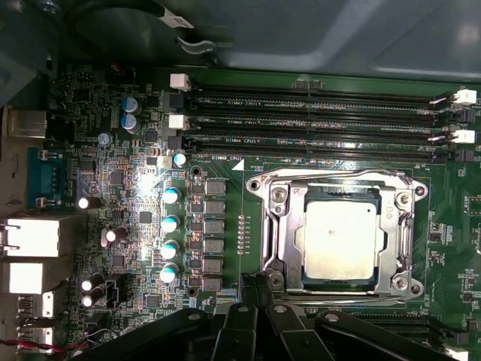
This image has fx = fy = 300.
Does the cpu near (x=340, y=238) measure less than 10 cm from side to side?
yes
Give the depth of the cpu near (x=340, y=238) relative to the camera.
162 mm
